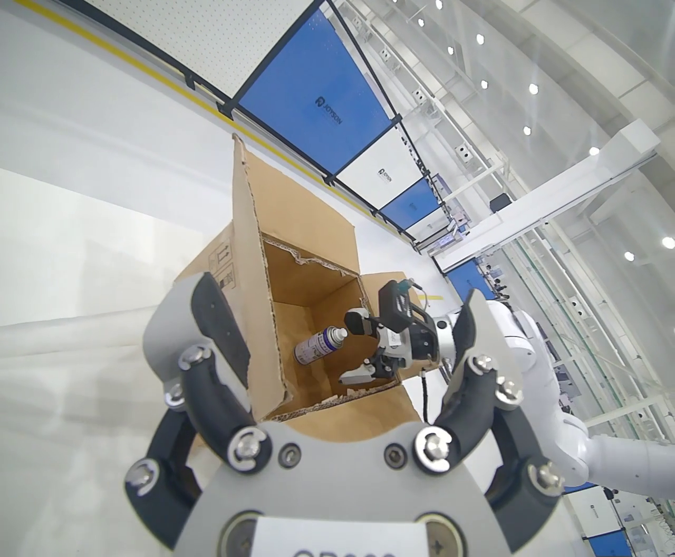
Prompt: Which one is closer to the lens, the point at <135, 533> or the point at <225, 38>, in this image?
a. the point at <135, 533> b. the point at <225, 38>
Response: a

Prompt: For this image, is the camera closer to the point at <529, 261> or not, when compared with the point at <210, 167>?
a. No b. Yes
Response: a

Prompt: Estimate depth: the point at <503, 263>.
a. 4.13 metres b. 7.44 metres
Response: b

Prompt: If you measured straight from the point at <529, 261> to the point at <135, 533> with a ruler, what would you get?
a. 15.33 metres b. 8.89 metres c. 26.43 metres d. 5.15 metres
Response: b

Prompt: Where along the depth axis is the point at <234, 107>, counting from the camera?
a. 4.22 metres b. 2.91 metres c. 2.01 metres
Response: c

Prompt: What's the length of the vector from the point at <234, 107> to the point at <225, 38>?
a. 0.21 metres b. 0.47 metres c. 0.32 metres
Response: b

